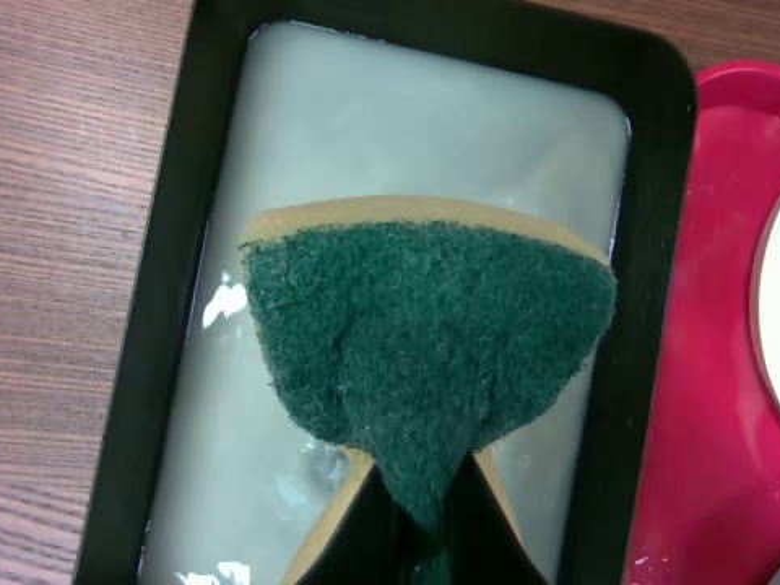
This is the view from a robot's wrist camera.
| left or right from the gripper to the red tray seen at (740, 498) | right |
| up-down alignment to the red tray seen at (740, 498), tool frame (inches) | down: 4.6 |
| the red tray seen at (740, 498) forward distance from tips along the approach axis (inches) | 4.0 |
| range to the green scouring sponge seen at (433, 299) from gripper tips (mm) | 40 |
